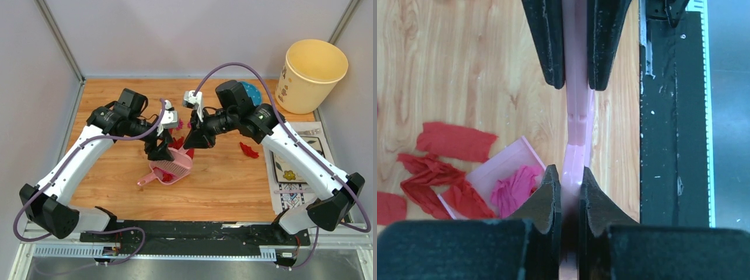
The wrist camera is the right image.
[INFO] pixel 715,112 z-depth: 0.427m.
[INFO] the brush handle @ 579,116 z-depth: 0.100m.
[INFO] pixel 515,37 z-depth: 0.403m.
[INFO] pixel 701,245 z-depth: 0.031m.
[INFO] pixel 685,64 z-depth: 0.429m.
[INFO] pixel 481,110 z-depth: 0.383m.
